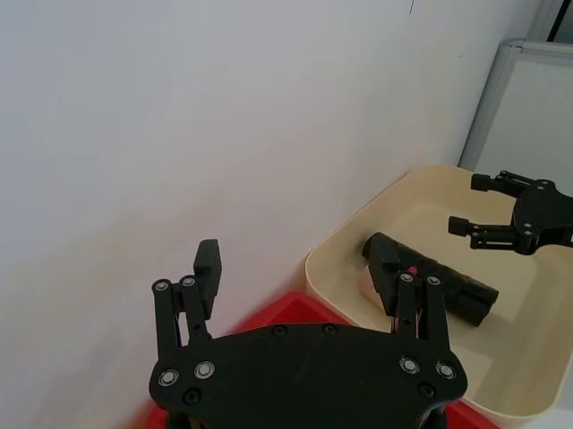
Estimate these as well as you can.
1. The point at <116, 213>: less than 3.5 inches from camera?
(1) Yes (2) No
(2)
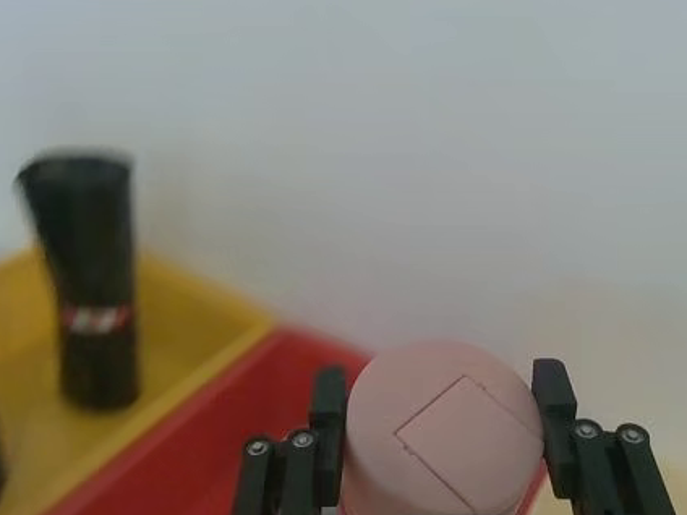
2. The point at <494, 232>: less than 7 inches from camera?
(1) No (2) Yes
(1)
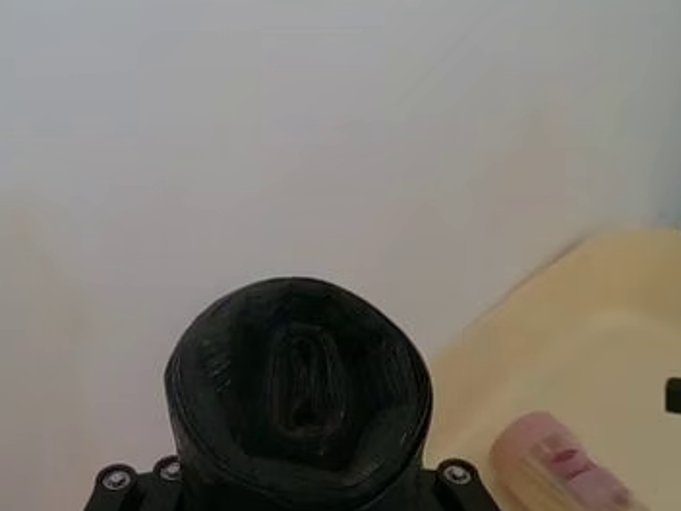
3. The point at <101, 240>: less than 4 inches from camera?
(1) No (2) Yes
(1)
